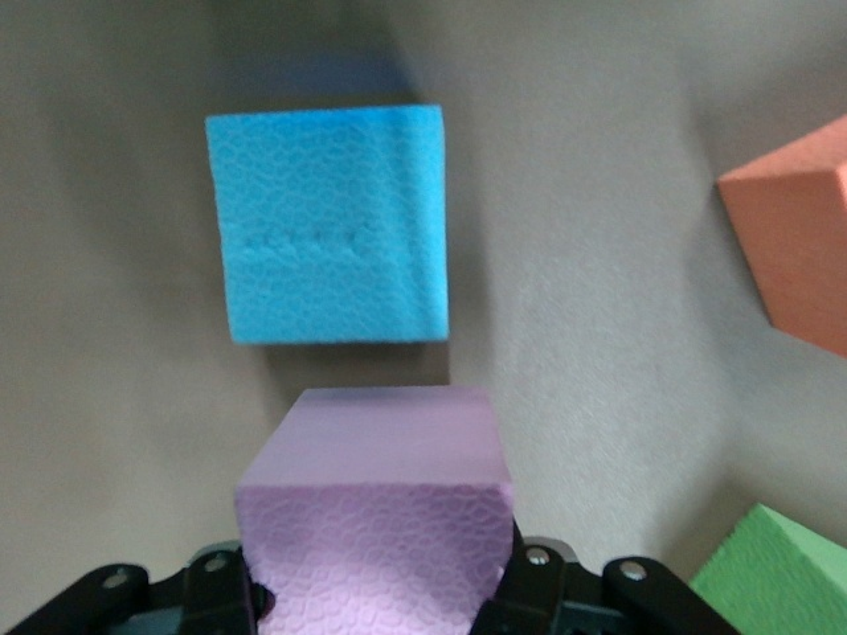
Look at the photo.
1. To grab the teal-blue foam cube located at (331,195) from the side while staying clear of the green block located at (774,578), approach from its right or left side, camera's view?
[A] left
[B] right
[A]
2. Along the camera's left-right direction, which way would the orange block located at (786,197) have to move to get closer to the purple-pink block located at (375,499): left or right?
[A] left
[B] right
[A]
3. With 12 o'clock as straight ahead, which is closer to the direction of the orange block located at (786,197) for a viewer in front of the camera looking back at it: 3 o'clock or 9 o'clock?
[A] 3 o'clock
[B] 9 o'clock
[B]
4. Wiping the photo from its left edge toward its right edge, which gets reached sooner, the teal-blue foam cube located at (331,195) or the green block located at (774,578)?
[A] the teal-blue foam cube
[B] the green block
[A]
